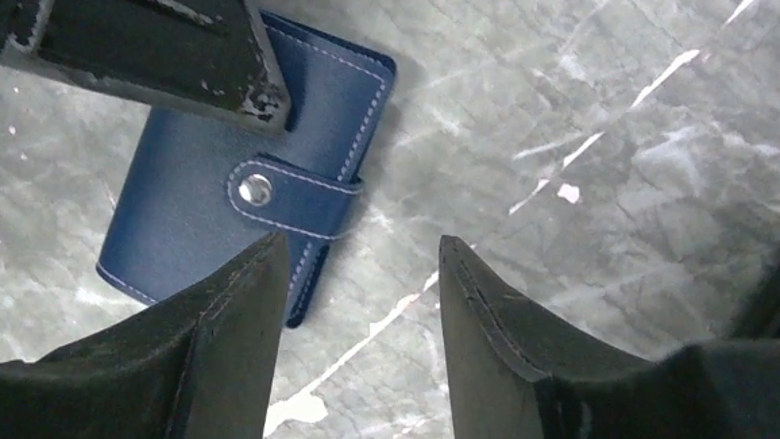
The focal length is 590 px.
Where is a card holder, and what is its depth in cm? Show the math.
Location: (227, 183)
Edge pixels: (143, 133), (348, 209)
Size in the image = sqrt((348 - 143)^2 + (209 - 133)^2) = 219 px
Actual size ≈ 7.4 cm
Depth = focal length * actual size / size in the image = 590 * 7.4 / 219 = 19.9 cm
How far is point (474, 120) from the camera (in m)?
0.204
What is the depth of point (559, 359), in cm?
7.2
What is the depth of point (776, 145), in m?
0.194
